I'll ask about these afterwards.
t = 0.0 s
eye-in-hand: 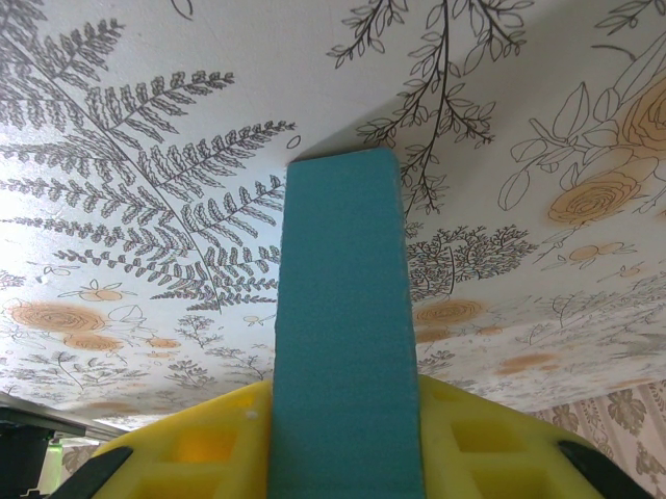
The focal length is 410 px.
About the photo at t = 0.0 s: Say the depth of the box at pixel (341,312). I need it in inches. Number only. 3.3
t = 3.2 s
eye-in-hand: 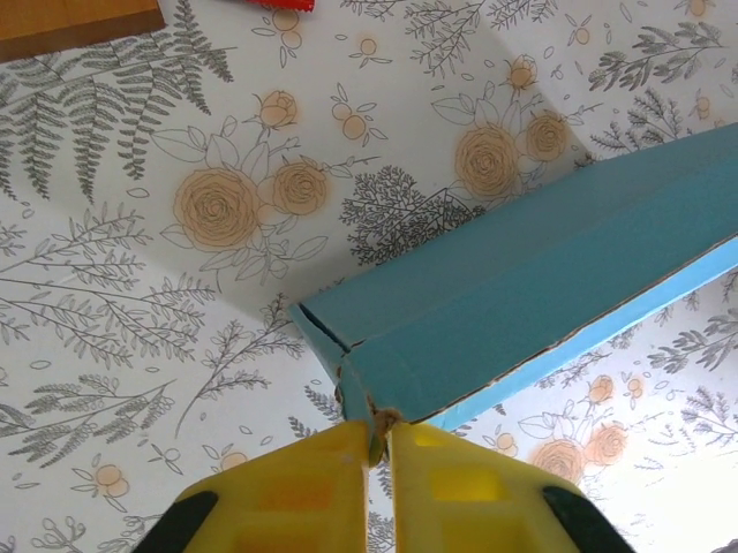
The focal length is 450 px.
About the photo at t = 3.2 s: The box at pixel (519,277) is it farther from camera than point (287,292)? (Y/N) N
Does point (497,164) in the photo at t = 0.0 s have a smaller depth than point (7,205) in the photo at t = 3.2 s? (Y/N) Y
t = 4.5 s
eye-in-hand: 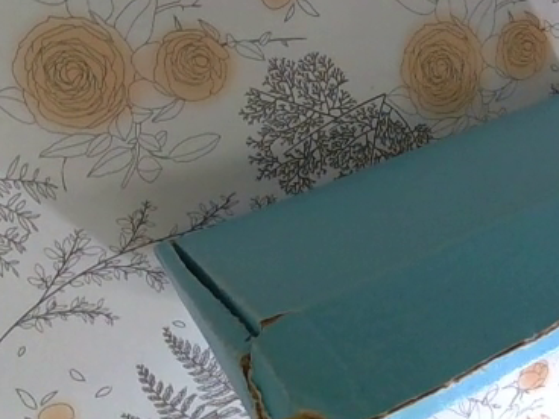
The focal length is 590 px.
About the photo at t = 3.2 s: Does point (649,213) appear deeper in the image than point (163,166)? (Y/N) N
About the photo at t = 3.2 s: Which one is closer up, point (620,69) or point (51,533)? point (51,533)
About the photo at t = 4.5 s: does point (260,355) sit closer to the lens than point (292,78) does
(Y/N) Y
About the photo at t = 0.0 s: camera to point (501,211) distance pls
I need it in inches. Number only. 5.3
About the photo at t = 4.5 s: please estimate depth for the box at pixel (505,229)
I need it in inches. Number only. 5.2
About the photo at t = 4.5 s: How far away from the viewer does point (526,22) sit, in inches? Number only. 10.3
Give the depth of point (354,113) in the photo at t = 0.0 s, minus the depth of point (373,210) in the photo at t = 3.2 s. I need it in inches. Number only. -5.7
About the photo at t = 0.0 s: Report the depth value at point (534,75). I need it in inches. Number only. 3.4
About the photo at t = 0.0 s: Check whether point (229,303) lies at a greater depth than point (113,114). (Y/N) Y
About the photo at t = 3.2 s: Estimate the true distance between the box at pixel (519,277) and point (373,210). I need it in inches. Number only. 5.0
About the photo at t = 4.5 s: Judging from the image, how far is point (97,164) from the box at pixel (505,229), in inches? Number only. 5.9
